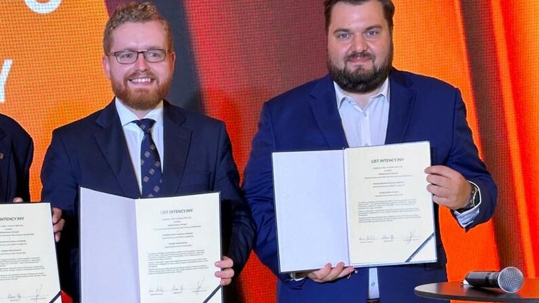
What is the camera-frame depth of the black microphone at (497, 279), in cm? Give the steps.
Edges: (466, 273), (523, 282)
True size across the view ~ 16.6 cm
Apparent size = sqrt((523 - 466)**2 + (282 - 273)**2) = 58 px
Focal length ~ 890 px
Depth = focal length * true size / apparent size = 890 * 16.6 / 58 = 254.7 cm
